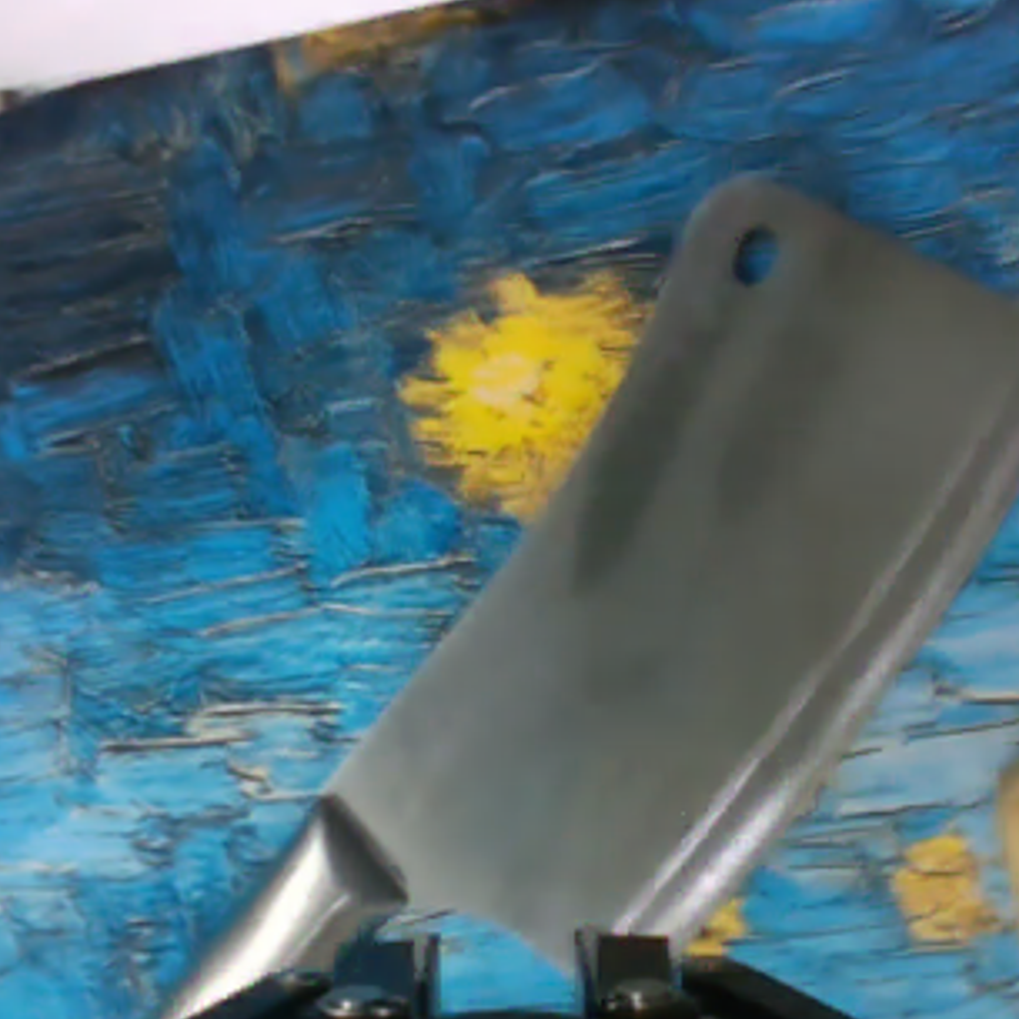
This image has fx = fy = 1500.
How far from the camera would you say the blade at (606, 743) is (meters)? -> 0.316 meters.
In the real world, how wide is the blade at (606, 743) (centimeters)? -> 7.9 centimeters.
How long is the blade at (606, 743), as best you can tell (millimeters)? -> 164 millimeters.
